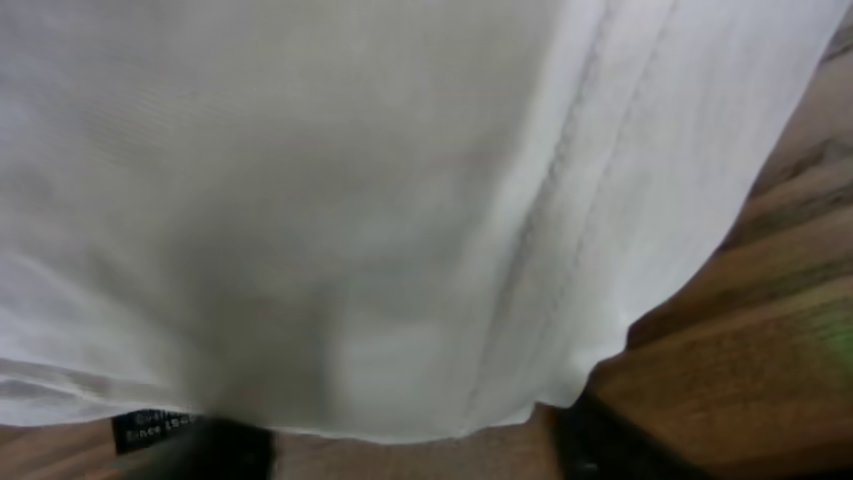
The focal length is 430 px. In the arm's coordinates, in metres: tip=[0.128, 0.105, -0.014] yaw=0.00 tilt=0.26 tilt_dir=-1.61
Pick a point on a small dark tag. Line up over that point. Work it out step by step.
Small dark tag: at (143, 427)
Spot straight below the gripper: (421, 397)
Offset right in the picture ≈ -0.071 m
Offset up in the picture ≈ -0.019 m
Picture right, in the arm's axes = (cos(yaw), sin(yaw)) = (cos(0.00), sin(0.00)) = (1.000, 0.000)
Picture up, in the arm's axes = (-sin(yaw), cos(yaw)) = (0.000, 1.000)
Move = offset right * picture right + offset up * picture up = -0.071 * (1.000, 0.000) + (-0.019) * (0.000, 1.000) = (-0.071, -0.019) m
Goal = tip + move = (0.128, 0.105) + (-0.071, -0.019) = (0.057, 0.086) m
Length of the move = sqrt((-0.071)^2 + (-0.019)^2) = 0.073 m
Lined up already (within 0.02 m)? 0.073 >= 0.02, so no
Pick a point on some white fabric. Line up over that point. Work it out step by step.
White fabric: at (363, 202)
Spot straight below the gripper: (421, 397)
Offset right in the picture ≈ -0.010 m
Offset up in the picture ≈ 0.048 m
Picture right, in the arm's axes = (cos(yaw), sin(yaw)) = (cos(0.00), sin(0.00)) = (1.000, 0.000)
Picture up, in the arm's axes = (-sin(yaw), cos(yaw)) = (0.000, 1.000)
Move = offset right * picture right + offset up * picture up = -0.010 * (1.000, 0.000) + 0.048 * (0.000, 1.000) = (-0.010, 0.048) m
Goal = tip + move = (0.128, 0.105) + (-0.010, 0.048) = (0.118, 0.153) m
Length of the move = sqrt((-0.010)^2 + 0.048^2) = 0.049 m
Lined up already (within 0.02 m)? 0.049 >= 0.02, so no
